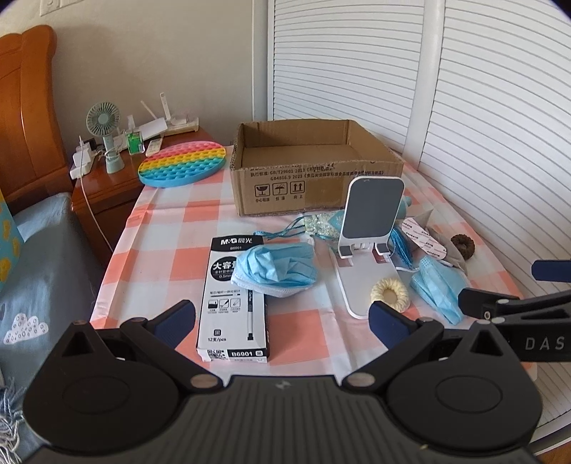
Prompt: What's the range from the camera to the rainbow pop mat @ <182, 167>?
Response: 0.49 metres.

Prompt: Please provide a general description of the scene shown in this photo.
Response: The photo shows a light-topped table holding an open brown box, a multicoloured mat, black-and-white rectangular items and several crumpled blue objects. Black mechanical parts, apparently belonging to a gripper, occupy the foreground. Chairs stand to the left, and window blinds are visible behind the table and to the right.

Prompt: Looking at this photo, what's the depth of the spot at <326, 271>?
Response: 0.31 metres.

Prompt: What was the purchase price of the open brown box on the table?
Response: The photo cannot show its price.

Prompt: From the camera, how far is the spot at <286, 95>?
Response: 0.96 metres.

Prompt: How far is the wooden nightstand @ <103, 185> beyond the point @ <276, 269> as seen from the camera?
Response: 0.34 metres.

